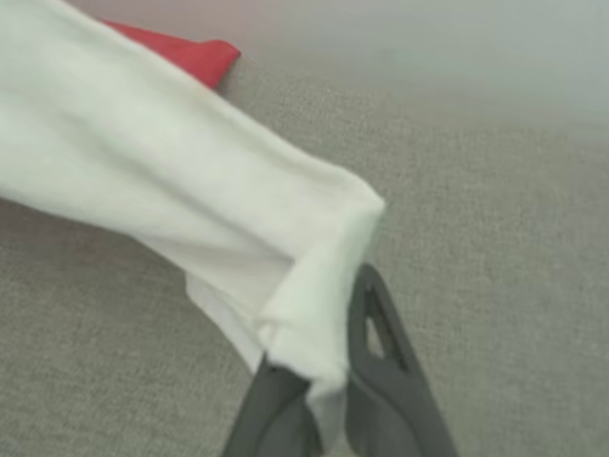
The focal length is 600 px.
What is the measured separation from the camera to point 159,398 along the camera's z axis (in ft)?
0.633

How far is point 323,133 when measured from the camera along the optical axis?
11.08 inches

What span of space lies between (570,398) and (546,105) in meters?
0.320

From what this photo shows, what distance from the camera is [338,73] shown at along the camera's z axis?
1.616 feet

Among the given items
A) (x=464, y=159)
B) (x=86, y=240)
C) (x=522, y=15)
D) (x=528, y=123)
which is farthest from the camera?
(x=528, y=123)

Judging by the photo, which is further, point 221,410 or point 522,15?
point 522,15

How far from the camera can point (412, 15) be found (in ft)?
1.435

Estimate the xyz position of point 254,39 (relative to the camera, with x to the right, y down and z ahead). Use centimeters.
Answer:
(-4.0, -15.3, 48.7)

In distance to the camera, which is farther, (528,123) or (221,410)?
(528,123)

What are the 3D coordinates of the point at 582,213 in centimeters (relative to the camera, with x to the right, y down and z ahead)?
(12.8, -0.7, 26.7)

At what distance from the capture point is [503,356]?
215 millimetres

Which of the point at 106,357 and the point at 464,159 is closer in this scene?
the point at 106,357

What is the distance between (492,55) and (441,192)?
0.754 ft

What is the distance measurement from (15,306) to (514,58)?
15.08 inches

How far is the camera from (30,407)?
0.614ft

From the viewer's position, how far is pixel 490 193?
26.8 centimetres

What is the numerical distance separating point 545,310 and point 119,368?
0.528 ft

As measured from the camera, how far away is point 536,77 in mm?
450

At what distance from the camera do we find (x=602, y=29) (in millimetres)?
408

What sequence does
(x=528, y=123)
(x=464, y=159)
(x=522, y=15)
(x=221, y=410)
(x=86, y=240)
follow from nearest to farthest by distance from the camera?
(x=221, y=410) < (x=86, y=240) < (x=464, y=159) < (x=522, y=15) < (x=528, y=123)

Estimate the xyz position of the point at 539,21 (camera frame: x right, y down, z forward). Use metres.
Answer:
(0.166, -0.147, 0.416)

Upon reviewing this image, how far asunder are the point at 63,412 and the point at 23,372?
0.066ft

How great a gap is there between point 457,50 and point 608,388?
308 mm
